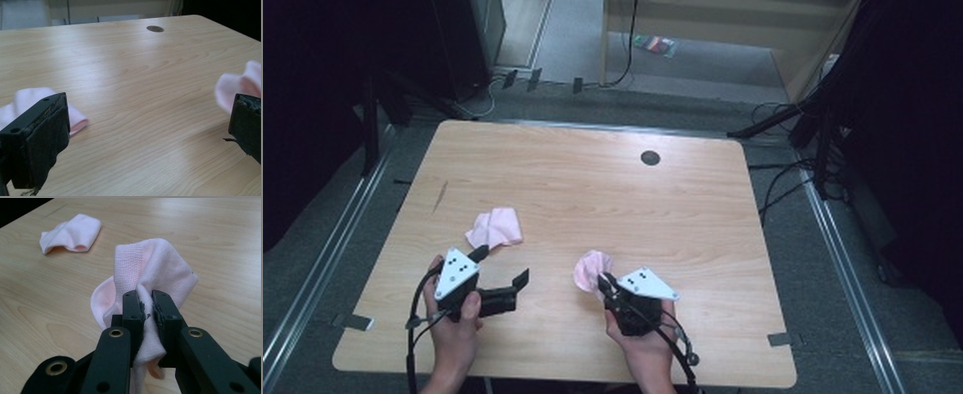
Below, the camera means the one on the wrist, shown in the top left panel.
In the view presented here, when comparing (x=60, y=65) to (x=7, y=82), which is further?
(x=60, y=65)

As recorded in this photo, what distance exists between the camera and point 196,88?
0.980 feet

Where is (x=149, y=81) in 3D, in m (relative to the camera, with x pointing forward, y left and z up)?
(0.302, -0.033, 0.028)

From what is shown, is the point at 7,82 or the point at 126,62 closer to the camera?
the point at 7,82

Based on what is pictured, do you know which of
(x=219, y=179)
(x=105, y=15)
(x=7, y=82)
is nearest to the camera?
(x=219, y=179)

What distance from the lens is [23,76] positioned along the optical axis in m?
0.279

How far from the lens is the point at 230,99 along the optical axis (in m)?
0.186

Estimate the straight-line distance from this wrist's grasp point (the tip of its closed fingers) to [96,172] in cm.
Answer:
10.1

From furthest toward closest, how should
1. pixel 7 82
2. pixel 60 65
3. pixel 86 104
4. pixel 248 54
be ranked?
pixel 248 54 → pixel 60 65 → pixel 7 82 → pixel 86 104

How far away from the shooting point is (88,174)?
17.3cm

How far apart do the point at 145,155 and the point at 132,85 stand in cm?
12.6

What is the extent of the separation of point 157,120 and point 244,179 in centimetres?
11.3

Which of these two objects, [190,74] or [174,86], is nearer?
[174,86]

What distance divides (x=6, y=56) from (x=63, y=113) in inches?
12.30

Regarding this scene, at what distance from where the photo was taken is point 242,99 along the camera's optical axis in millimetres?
82

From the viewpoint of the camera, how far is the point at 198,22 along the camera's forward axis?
583 millimetres

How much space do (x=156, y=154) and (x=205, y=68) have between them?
231 mm

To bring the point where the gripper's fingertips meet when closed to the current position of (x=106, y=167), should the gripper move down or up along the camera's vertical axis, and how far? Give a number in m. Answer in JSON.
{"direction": "down", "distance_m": 0.064}

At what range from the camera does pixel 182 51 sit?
40.0 cm

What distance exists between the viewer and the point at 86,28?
454mm

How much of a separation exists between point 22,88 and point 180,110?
0.232 metres

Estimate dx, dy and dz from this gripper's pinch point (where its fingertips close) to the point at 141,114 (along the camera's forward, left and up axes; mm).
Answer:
(127, -5, -15)

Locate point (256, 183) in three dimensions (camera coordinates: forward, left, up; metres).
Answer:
(0.181, -0.131, -0.089)

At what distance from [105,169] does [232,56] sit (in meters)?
0.389

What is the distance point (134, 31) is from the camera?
1.529 ft

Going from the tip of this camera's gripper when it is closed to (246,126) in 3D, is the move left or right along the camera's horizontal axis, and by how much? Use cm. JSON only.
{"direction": "right", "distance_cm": 4.3}

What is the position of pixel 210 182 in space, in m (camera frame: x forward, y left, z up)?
(0.178, -0.082, -0.086)
